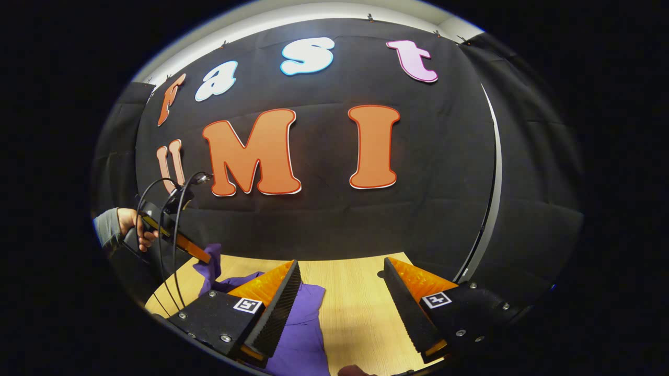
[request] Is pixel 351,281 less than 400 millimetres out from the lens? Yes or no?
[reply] no
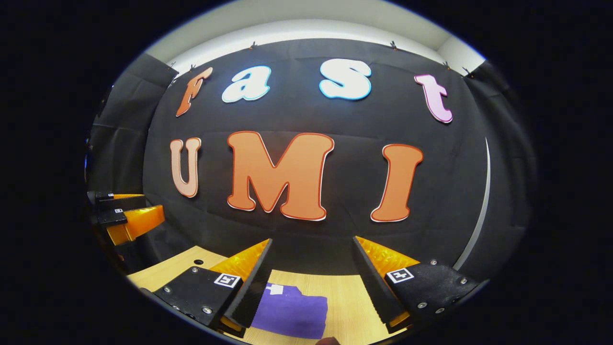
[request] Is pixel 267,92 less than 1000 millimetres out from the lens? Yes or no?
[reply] yes
